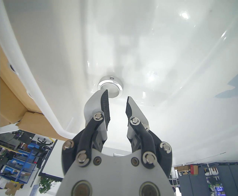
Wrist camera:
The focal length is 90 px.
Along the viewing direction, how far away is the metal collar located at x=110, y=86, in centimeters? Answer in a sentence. The z-distance from the camera to the metal collar located at x=110, y=86 is 16.3 cm.
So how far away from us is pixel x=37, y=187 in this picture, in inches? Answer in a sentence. Along the camera's viewing axis, pixel x=37, y=187 is 133.1 in out.
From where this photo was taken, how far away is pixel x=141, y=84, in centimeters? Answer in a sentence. The z-distance from the camera to pixel x=141, y=84 is 16.6 cm.
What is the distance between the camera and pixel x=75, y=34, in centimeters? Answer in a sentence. In camera coordinates, pixel x=75, y=34 has a depth of 12.1 cm.
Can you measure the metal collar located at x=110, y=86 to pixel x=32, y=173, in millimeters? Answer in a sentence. The metal collar located at x=110, y=86 and pixel x=32, y=173 sit about 5864 mm from each other.
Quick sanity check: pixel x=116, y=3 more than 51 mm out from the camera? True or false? True
